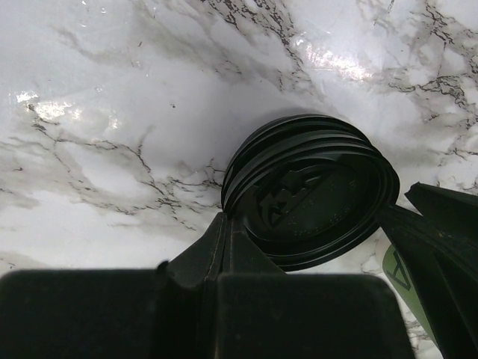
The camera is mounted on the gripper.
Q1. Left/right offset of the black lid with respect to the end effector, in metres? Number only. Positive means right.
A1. 0.042

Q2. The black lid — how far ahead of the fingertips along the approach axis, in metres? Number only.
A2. 0.018

